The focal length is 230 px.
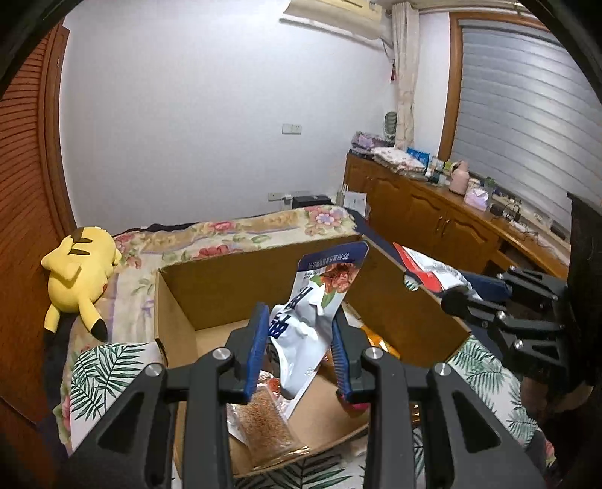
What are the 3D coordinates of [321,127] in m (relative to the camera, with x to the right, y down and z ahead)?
(0.204, -1.077, 1.833)

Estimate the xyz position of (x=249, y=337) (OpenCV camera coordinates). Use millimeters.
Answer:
(-20, 36, 90)

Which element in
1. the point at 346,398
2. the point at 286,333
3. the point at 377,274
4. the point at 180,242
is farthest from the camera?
the point at 180,242

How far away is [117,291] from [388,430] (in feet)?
2.979

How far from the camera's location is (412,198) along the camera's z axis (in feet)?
4.837

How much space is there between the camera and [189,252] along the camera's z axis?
93.2cm

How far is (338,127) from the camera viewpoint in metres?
1.888

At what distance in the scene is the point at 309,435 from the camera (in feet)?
0.661

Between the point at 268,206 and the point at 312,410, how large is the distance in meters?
1.963

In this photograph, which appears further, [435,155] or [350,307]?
[435,155]

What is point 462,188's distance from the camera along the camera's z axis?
1.263 metres

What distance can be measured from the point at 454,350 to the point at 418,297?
8.7 centimetres

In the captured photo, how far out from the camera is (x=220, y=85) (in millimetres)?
1311

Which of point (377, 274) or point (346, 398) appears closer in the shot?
point (346, 398)

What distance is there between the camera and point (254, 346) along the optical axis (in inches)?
3.36

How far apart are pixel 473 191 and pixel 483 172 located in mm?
364

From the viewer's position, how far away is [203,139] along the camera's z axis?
1.505 meters

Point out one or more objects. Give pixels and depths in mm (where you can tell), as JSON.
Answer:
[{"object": "yellow plush toy", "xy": [79, 271]}, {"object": "open cardboard box", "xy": [260, 280], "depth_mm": 320}, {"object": "wooden cabinet", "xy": [433, 222], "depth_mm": 1339}]
